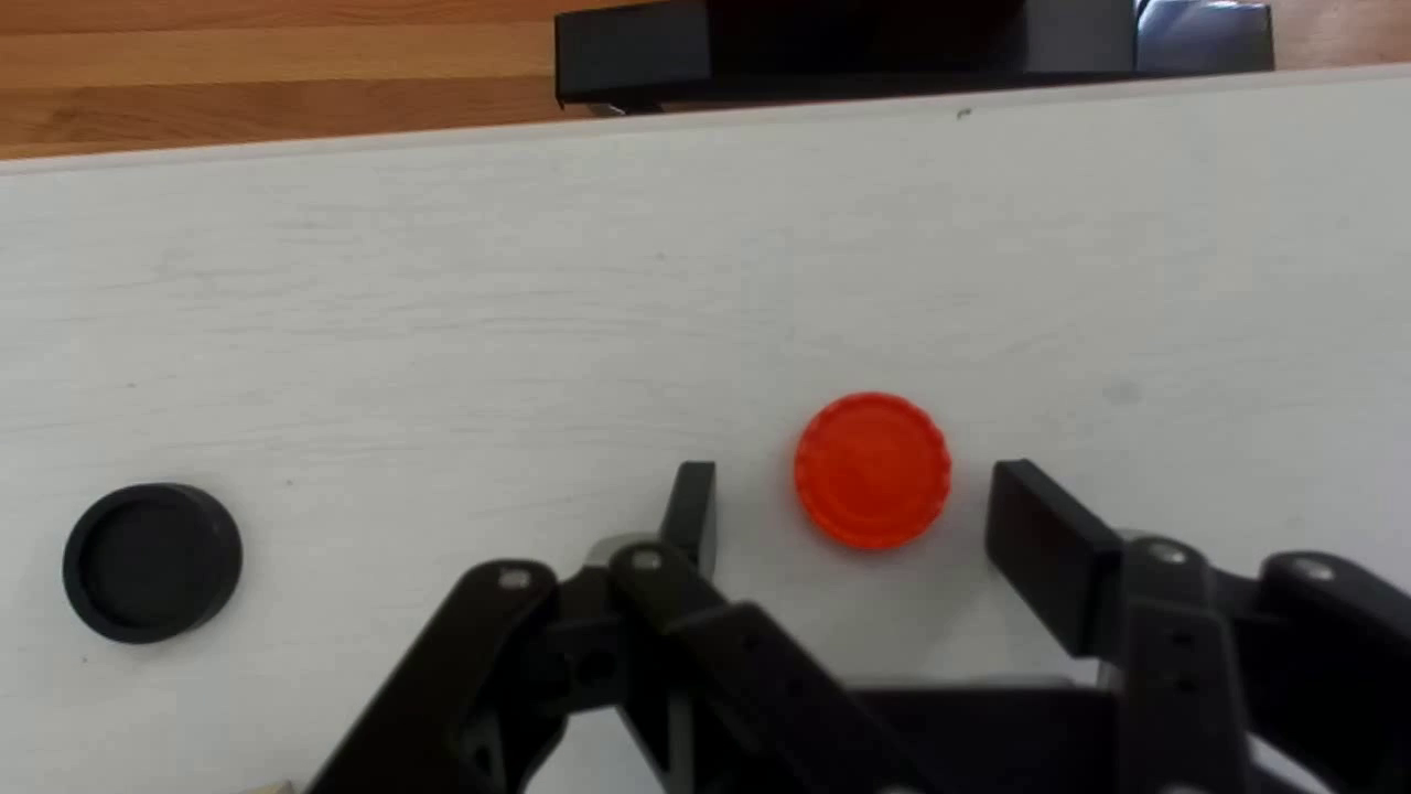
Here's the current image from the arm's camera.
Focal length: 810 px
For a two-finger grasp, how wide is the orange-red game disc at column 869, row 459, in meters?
Maybe 0.032 meters.

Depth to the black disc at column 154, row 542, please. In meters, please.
About 0.163 meters from the camera.

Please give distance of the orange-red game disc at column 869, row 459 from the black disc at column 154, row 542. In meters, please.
Somewhere around 0.146 meters.

